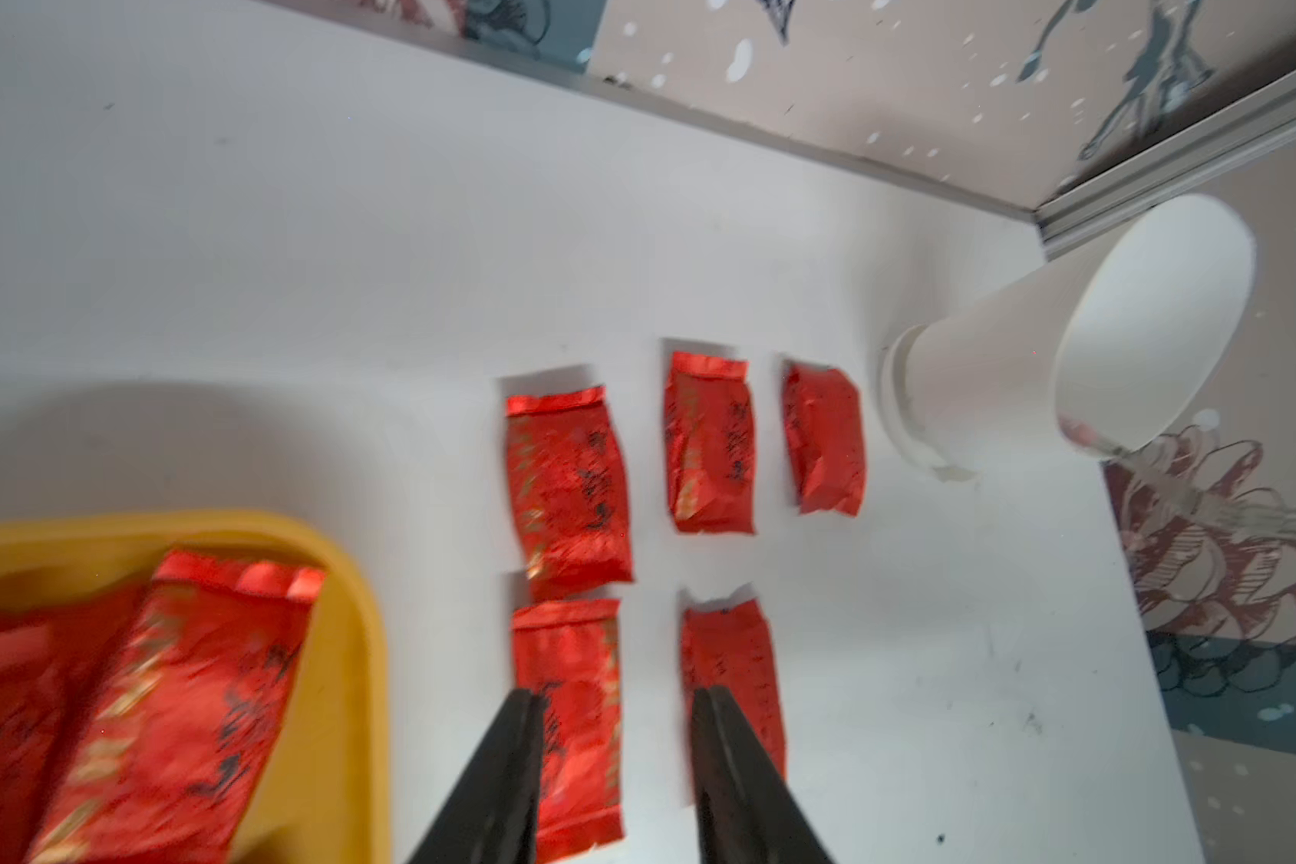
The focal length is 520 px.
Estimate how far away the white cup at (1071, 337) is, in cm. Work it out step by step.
Real size ≈ 12.4 cm
Edge pixels: (1038, 269), (1128, 450)
Size in the image = √((1128 - 1038)² + (450 - 269)²) = 202 px
Distance = focal length · real size / size in the image = 520 · 12.4 / 202 = 31.9 cm
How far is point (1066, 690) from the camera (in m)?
0.415
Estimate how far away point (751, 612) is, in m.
0.299
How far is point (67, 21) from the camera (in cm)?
23.6
